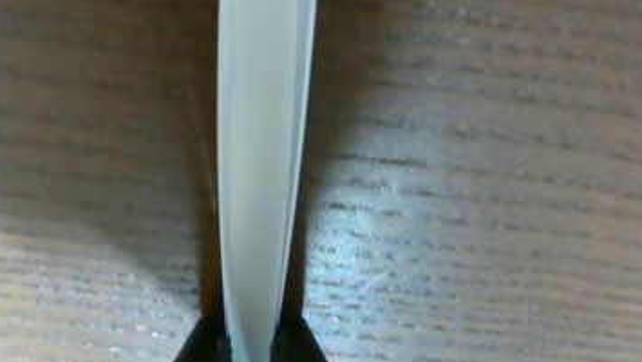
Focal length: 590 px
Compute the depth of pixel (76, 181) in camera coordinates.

7.4 cm

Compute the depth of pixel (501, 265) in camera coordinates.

9.3 cm

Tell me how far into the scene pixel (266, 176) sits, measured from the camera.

7.6 cm

